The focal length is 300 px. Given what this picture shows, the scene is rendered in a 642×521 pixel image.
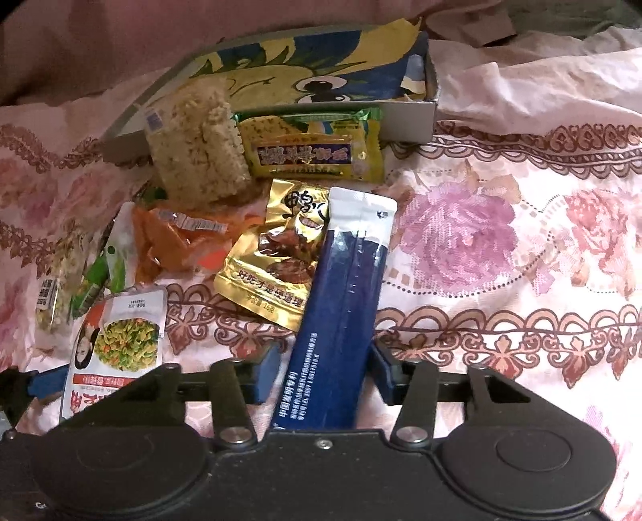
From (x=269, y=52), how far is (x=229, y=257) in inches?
14.19

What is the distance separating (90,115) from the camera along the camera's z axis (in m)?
0.379

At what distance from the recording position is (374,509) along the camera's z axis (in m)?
0.038

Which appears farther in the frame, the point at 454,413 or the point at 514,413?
the point at 454,413

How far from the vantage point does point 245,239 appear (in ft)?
0.582

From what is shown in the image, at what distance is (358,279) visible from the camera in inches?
5.80

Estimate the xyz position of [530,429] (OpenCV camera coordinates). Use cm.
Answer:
(4.7, 3.5, 5.0)

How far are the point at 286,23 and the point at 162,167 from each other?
382mm

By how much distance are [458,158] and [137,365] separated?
11.00 inches

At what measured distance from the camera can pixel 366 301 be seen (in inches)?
5.64

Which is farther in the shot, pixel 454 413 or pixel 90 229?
pixel 90 229

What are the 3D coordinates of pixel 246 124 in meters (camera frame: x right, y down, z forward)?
(-0.057, -0.113, 0.196)

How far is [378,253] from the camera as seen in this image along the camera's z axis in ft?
0.516

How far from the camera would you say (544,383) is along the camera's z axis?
0.123 meters

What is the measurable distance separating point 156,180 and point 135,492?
0.274 m

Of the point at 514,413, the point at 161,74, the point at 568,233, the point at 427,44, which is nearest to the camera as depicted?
the point at 514,413

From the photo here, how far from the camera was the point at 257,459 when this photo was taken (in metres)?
0.050

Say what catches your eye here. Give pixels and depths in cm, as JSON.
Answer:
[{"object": "blue packet", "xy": [341, 312], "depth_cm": 14.0}, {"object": "gold packet", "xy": [277, 264], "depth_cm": 17.9}, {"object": "box", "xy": [425, 120], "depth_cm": 18.4}]
